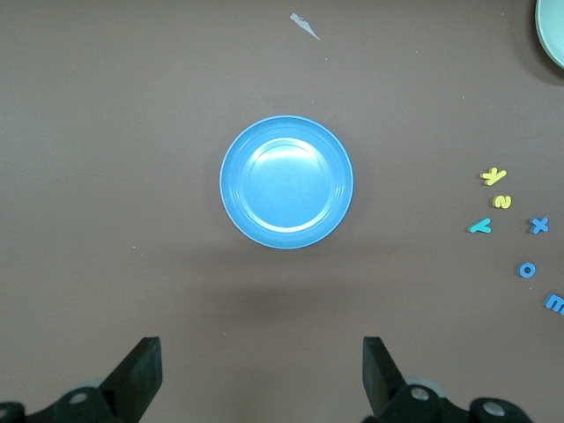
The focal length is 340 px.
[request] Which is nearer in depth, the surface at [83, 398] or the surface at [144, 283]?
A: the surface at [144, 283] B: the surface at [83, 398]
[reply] B
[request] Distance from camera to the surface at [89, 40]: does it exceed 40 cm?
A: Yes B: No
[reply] A
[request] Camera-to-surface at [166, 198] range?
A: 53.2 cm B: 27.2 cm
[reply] A
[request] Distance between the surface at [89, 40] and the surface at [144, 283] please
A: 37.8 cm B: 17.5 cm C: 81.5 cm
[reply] A
